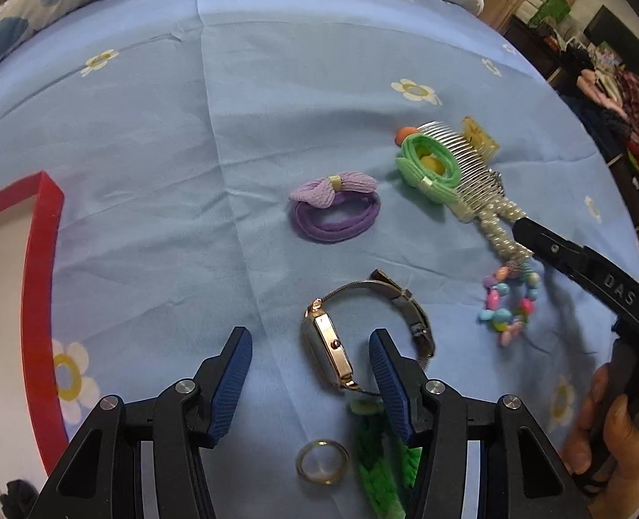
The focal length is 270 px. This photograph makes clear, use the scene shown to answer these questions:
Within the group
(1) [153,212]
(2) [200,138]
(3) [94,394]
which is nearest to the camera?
(3) [94,394]

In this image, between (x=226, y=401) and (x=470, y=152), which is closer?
(x=226, y=401)

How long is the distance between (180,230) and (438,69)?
0.33 m

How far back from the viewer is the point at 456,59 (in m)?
0.29

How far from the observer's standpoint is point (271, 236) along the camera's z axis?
0.14 metres

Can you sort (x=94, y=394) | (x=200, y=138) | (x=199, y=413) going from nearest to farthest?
(x=199, y=413) → (x=94, y=394) → (x=200, y=138)

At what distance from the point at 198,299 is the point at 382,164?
0.14 meters

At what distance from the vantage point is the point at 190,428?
0.06 metres

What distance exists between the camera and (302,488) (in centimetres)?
9.4

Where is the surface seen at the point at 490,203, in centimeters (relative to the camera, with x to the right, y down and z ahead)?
(12.8, -4.3, 17.4)

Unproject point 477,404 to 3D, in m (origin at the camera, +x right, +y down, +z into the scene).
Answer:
(0.053, 0.048, 0.071)

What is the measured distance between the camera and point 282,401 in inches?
4.31

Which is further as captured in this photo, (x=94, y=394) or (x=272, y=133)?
(x=272, y=133)

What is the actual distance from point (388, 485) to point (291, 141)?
19.6 cm

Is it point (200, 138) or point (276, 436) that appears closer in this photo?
point (276, 436)

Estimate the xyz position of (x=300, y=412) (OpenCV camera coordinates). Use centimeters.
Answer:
(-0.8, 6.8, 10.9)

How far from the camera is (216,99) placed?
16.0 cm

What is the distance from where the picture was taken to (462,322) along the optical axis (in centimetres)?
14.2

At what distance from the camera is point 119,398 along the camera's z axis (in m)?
0.06

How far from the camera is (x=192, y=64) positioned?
0.17m

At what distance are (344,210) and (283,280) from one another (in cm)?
5.0

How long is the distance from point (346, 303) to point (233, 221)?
70 millimetres

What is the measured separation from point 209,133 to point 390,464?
0.21m
